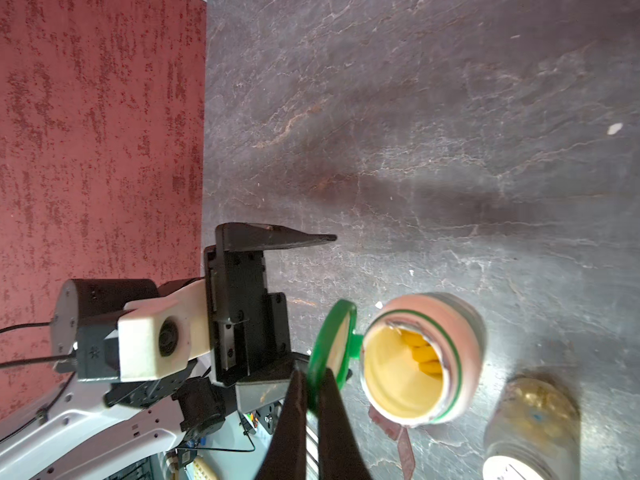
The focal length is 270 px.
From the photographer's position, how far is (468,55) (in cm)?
24.7

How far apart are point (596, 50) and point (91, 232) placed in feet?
2.563

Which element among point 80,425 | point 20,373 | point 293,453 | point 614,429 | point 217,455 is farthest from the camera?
point 217,455

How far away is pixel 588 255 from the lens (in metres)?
0.209

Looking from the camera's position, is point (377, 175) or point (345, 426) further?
point (377, 175)

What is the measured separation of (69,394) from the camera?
25.9cm

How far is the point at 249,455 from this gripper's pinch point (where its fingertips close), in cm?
64.2

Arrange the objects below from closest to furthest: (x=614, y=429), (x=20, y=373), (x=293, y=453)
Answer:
(x=293, y=453) → (x=614, y=429) → (x=20, y=373)

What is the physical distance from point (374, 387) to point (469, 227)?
0.642 feet

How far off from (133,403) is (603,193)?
0.437 meters

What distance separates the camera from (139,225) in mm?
619

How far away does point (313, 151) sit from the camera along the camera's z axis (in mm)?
387

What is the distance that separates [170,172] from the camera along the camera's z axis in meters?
0.641

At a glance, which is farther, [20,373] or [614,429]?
[20,373]

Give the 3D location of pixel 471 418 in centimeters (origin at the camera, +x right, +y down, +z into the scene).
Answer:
(14.8, 16.4, 27.6)

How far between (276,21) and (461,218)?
39.5cm

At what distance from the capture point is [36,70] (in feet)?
1.458

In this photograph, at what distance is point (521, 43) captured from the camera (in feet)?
0.727

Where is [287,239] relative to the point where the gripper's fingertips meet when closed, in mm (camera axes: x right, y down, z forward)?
(-18, -49, 94)

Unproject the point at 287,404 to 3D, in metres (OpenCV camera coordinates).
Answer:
(-0.010, 0.044, 0.078)

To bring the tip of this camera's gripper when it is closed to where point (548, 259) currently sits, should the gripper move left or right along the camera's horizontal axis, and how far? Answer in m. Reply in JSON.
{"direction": "right", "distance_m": 0.188}

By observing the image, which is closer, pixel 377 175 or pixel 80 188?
pixel 377 175

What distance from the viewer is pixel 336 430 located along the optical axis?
6.9cm

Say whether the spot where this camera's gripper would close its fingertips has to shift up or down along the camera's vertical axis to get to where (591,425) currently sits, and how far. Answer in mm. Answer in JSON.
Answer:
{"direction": "down", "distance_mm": 83}

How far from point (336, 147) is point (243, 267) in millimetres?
213

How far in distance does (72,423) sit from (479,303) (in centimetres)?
40.2

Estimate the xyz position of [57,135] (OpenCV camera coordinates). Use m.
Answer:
(-0.498, -0.185, 0.482)
